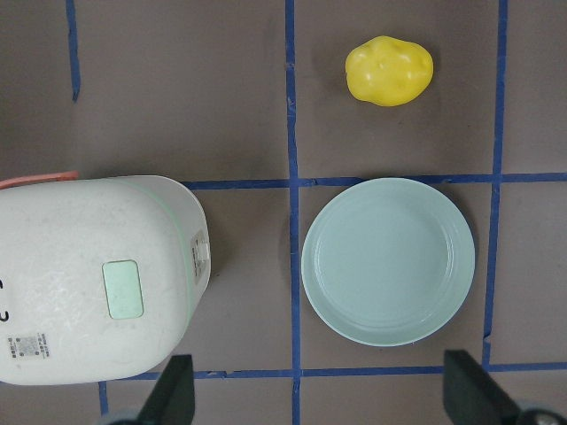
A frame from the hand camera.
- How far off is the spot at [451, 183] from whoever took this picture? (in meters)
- 0.483m
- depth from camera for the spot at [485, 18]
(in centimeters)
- 45.6cm
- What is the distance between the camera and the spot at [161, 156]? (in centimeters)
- 47.9cm
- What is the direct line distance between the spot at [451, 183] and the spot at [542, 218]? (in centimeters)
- 11.9cm
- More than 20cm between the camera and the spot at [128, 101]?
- yes
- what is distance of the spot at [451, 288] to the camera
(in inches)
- 19.2in
